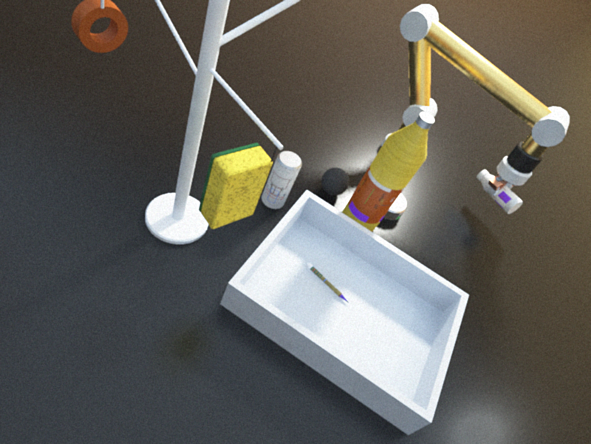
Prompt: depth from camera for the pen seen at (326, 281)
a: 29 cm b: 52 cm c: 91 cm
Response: c: 91 cm

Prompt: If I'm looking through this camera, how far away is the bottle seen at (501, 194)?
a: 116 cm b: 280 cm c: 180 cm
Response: a: 116 cm

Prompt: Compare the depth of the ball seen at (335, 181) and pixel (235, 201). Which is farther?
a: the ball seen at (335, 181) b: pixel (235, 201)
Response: a: the ball seen at (335, 181)

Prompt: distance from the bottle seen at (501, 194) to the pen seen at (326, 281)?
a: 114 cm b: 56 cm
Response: b: 56 cm

